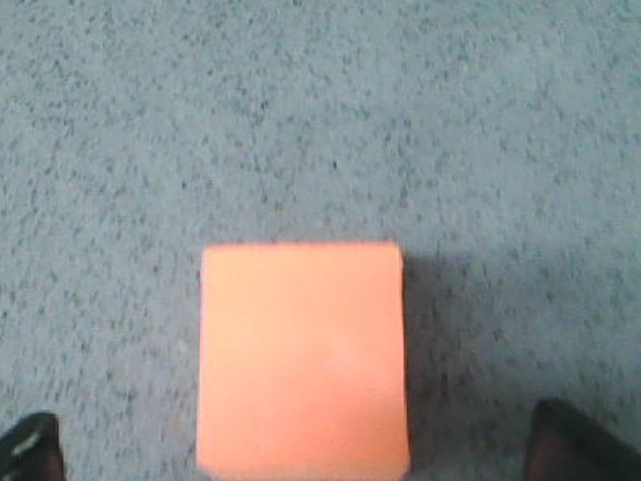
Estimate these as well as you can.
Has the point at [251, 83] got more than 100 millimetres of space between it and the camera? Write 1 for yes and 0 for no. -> 1
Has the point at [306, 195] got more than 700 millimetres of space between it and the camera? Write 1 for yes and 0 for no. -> 0
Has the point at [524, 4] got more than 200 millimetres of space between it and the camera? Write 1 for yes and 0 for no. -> 1
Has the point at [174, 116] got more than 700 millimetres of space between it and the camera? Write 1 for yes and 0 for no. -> 0
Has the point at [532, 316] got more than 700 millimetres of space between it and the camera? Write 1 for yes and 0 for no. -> 0
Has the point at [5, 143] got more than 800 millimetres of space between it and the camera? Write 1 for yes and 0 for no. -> 0
